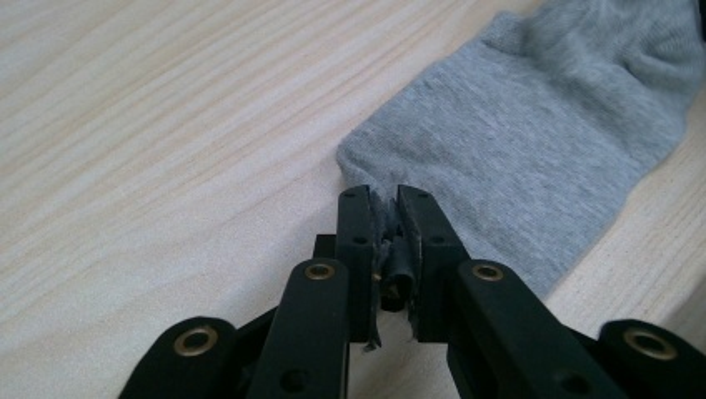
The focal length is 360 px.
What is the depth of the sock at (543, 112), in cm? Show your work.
True span ≈ 7.7 cm
Endpoints: (468, 42), (628, 191)
Apparent span = √((628 − 468)² + (191 − 42)²) = 219 px
Distance from the camera = focal length × true span / apparent span = 360 × 7.7 / 219 = 12.7 cm
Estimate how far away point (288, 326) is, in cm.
5.7
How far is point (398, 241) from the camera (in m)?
0.091
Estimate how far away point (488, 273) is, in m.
0.069
